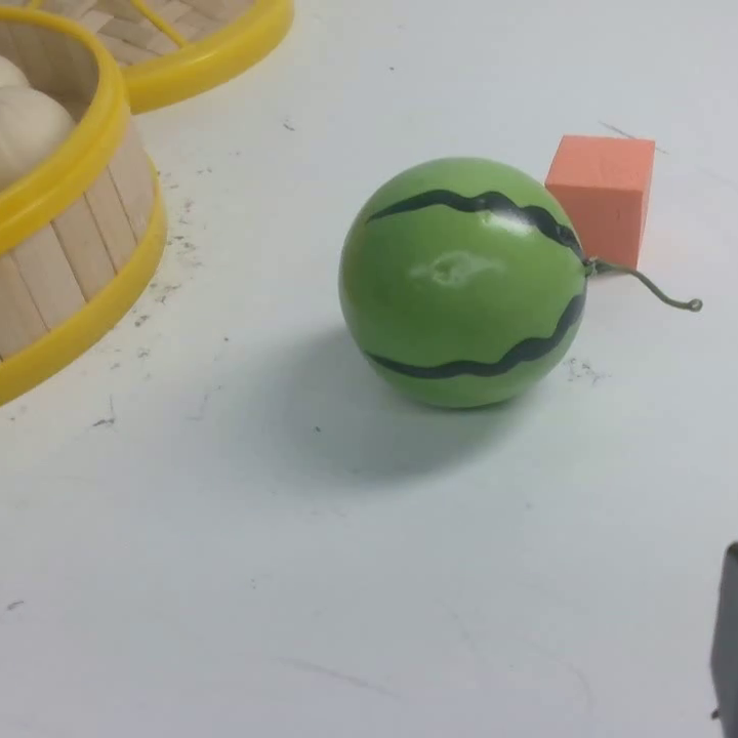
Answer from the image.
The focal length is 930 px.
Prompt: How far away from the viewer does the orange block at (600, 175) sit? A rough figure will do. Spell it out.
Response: Thirty-two centimetres

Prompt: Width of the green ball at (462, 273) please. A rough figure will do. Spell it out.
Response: Seven centimetres

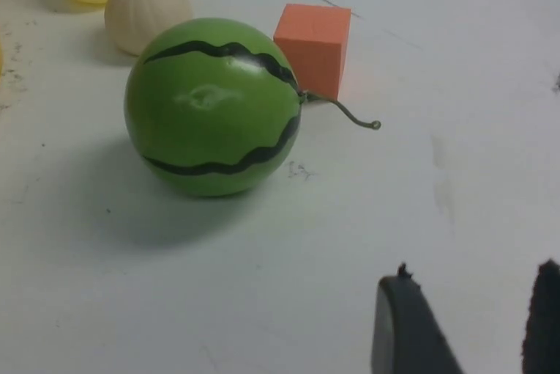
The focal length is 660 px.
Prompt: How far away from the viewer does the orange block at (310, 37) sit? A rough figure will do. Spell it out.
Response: Thirty-two centimetres

